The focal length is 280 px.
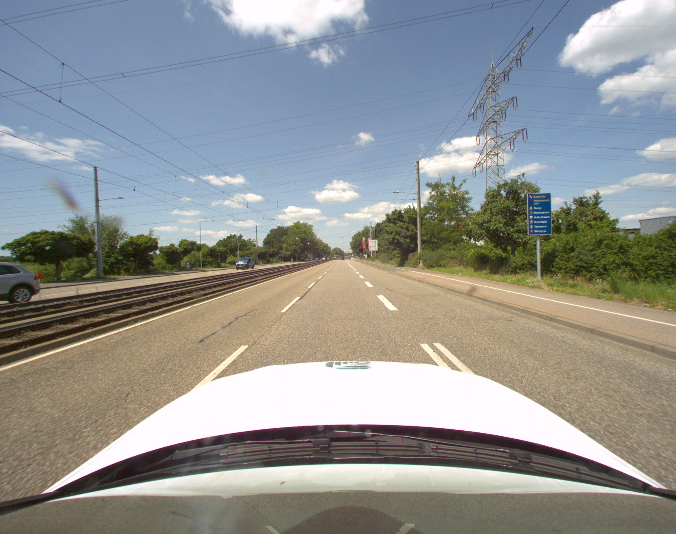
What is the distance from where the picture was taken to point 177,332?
19.9 ft

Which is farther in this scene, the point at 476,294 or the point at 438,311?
the point at 476,294

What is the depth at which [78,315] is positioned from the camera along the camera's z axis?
8233 mm

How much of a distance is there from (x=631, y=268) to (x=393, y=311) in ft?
32.3

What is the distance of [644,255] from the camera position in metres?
9.45

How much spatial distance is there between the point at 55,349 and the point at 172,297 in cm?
792

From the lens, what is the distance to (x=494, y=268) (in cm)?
1689

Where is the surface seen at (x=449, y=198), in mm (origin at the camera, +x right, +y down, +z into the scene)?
(11390, -6830, 27434)

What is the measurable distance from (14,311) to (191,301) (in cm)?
503

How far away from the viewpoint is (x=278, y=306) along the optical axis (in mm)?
8936

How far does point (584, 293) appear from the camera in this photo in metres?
8.90

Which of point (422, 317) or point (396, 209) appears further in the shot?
point (396, 209)

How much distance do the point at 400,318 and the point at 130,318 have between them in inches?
261

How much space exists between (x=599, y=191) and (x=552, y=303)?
28.2m

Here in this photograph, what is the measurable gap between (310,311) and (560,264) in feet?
38.1

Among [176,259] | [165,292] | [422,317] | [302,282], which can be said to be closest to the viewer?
[422,317]

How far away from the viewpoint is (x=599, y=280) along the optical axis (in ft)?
35.5

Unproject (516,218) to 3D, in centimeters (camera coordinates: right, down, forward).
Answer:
(1011, -272, 1527)

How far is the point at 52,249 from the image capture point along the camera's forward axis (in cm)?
2457

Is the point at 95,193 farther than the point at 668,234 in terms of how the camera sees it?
Yes

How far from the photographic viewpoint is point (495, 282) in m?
13.3

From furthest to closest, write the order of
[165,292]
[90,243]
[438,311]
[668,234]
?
[90,243] → [165,292] → [668,234] → [438,311]

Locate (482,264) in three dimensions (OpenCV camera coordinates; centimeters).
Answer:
(972, -15, 1835)
